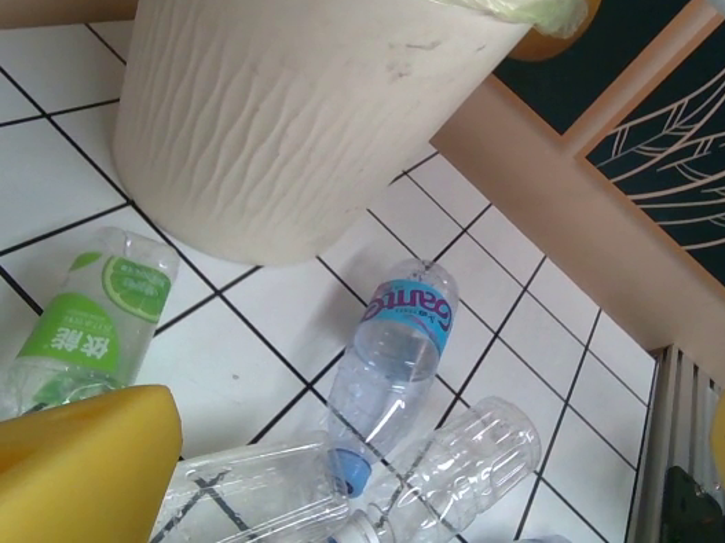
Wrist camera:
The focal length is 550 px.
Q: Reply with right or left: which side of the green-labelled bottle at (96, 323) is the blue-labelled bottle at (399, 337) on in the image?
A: Right
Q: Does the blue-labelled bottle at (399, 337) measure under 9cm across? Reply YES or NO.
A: YES
